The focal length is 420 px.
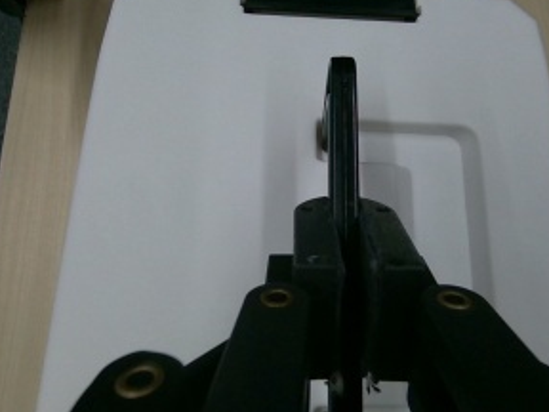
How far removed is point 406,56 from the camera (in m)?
0.152

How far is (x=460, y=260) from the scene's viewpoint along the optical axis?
5.21 inches

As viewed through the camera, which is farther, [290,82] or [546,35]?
[546,35]

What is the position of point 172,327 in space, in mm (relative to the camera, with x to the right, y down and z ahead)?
(-27, 33, 114)

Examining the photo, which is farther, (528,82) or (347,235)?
(528,82)

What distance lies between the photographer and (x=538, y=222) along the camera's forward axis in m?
0.130

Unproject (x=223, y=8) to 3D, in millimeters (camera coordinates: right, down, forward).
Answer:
(-20, -79, 165)

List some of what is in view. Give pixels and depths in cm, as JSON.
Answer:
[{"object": "black handle", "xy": [344, 132], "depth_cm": 10.2}]

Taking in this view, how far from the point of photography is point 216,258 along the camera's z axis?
122 mm

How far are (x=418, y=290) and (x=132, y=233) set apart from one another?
0.285 ft

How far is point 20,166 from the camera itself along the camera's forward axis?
13.01 inches

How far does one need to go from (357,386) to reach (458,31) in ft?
0.454

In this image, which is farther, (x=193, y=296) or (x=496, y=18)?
(x=496, y=18)

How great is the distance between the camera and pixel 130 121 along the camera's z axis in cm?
14.3

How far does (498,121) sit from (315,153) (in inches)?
2.65

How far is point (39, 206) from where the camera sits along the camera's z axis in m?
0.321

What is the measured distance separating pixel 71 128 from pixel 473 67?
0.997 feet

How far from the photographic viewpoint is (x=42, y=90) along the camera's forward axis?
13.77 inches
